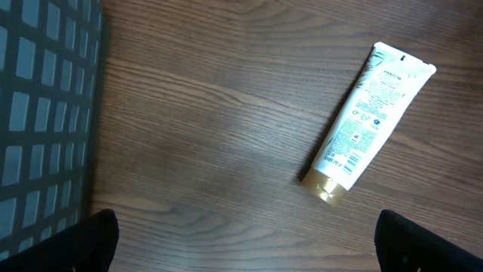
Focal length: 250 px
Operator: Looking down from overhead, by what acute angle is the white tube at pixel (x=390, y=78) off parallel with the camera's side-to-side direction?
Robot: 54 deg.
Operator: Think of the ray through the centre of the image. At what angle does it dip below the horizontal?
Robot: 88 deg.
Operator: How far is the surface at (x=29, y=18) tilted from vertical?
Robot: 5 deg.
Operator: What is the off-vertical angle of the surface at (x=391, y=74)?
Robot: 62 deg.
